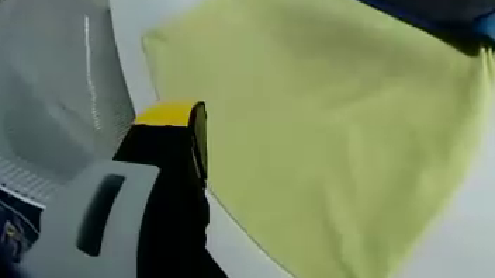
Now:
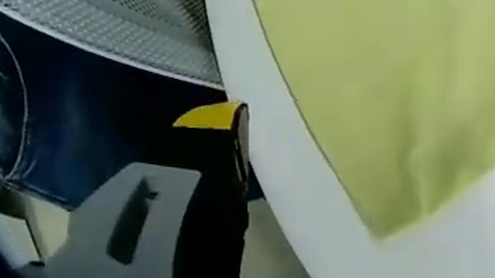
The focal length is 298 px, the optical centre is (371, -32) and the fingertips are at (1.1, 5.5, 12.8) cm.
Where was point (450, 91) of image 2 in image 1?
[355, 194]
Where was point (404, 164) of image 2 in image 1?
[340, 258]
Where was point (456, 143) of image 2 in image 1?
[374, 232]
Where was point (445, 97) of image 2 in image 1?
[353, 199]
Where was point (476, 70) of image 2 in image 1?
[370, 174]
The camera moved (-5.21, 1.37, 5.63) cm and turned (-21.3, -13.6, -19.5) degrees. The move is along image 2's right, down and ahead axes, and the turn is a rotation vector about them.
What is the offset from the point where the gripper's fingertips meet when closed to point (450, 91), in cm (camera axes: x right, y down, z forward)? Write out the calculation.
Match in image 1: (355, 194)
Lens distortion: too large to triangulate
Depth: about 15.2 cm
Right of the camera: about 4.4 cm
Down from the camera: about 6.9 cm
From the fingertips = (right, down, depth) - fingertips = (4.4, 6.9, 15.2) - (1.1, 5.5, 12.8) = (3.3, 1.4, 2.4) cm
Would closing now pinch that exact spot? no
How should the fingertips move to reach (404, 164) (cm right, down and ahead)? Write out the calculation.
Match in image 1: (340, 258)
Lens distortion: too large to triangulate
Depth: about 12.9 cm
Right of the camera: about 1.7 cm
Down from the camera: about 10.2 cm
From the fingertips = (right, down, depth) - fingertips = (1.7, 10.2, 12.9) - (1.1, 5.5, 12.8) = (0.6, 4.7, 0.1) cm
Would closing now pinch that exact spot? no
